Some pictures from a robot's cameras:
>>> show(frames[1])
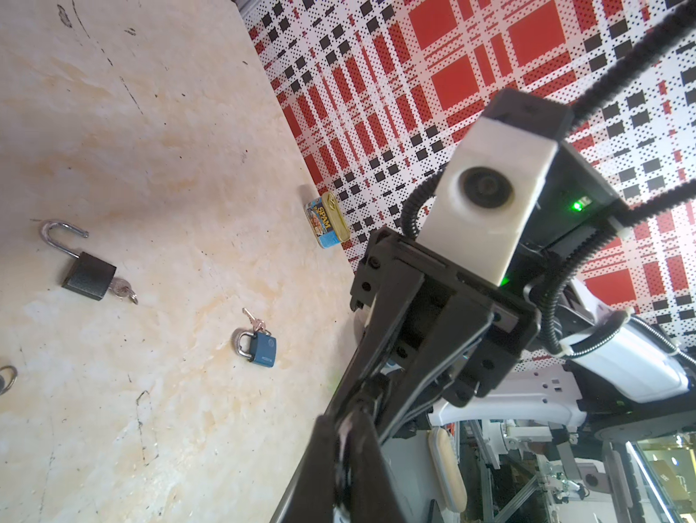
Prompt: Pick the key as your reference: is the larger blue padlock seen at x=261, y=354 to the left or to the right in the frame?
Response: right

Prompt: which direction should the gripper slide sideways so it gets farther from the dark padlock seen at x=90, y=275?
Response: right

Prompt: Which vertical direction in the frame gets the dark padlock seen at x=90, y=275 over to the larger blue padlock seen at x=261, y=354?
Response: down

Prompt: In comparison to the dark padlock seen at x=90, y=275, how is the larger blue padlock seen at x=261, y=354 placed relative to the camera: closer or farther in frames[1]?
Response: farther

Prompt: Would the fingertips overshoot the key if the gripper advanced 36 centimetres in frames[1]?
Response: yes

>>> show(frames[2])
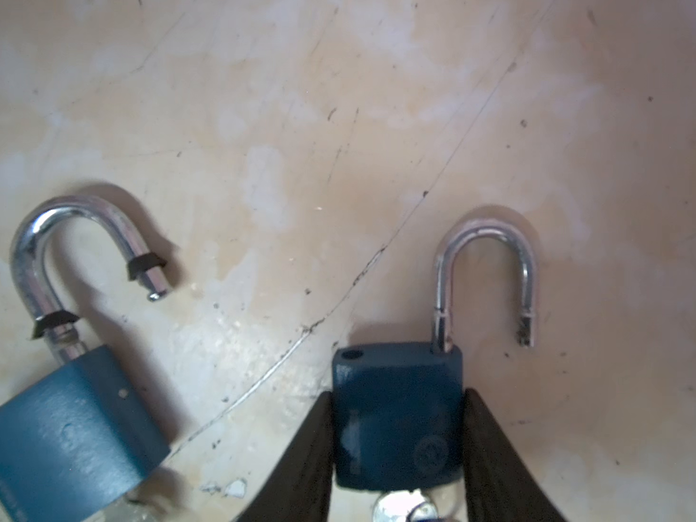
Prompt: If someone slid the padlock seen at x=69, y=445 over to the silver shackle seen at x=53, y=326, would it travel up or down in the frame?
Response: up

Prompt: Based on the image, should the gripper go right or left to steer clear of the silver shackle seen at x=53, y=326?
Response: right

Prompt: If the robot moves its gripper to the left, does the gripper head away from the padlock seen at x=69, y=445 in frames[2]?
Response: no

